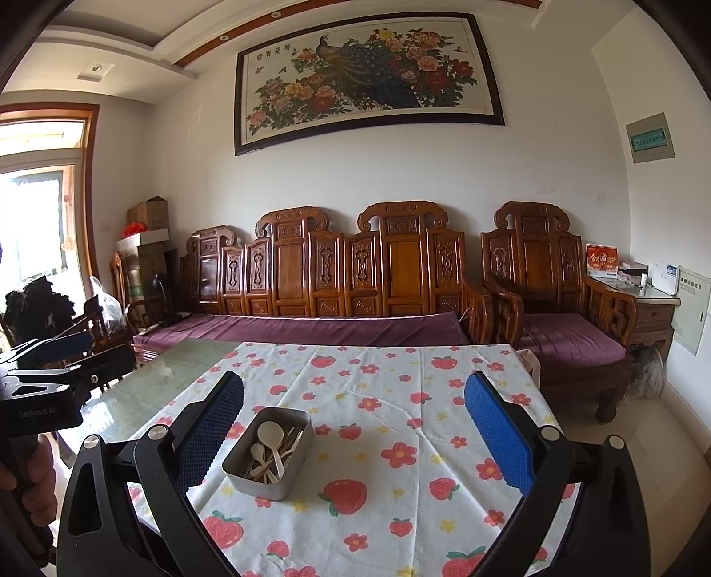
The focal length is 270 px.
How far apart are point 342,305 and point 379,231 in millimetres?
479

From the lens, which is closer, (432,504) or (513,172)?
(432,504)

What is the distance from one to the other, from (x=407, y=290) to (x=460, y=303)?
1.015ft

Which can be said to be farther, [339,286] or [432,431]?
[339,286]

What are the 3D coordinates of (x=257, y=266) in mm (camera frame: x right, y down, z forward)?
(-646, -217, 1743)

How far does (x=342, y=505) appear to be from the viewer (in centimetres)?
35.8

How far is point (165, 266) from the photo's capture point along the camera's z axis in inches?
73.04

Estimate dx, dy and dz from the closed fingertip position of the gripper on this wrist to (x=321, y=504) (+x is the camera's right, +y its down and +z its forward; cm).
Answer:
(-5.4, 30.5, 23.1)

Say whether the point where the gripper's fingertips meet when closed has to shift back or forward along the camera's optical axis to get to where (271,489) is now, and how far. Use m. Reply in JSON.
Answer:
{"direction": "forward", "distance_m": 0.222}

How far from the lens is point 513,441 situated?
71mm

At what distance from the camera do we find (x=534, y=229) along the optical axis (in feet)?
4.283

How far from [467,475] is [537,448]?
0.441 m

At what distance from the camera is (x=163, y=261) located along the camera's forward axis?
1.840 m

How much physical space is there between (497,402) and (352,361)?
0.784m

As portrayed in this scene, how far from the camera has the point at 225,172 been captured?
170.1 cm

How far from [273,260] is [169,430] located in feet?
5.665

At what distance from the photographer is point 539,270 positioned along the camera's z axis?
1315mm

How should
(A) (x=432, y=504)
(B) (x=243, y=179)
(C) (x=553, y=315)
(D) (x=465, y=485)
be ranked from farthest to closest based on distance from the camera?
1. (B) (x=243, y=179)
2. (C) (x=553, y=315)
3. (D) (x=465, y=485)
4. (A) (x=432, y=504)

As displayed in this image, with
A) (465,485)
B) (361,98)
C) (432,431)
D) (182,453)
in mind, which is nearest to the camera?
(182,453)

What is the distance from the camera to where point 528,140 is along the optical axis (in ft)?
3.966

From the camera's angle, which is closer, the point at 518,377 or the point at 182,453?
the point at 182,453

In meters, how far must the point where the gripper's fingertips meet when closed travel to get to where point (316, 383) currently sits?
0.648

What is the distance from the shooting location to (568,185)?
121.2cm

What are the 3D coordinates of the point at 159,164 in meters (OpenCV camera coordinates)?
(-1.770, -1.233, 1.803)

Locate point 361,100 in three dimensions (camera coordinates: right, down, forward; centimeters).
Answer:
(4.7, -123.0, 136.1)

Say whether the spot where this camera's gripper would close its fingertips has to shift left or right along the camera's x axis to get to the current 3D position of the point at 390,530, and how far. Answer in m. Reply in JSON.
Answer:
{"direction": "right", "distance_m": 0.054}

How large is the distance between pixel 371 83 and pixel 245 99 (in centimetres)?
93.0
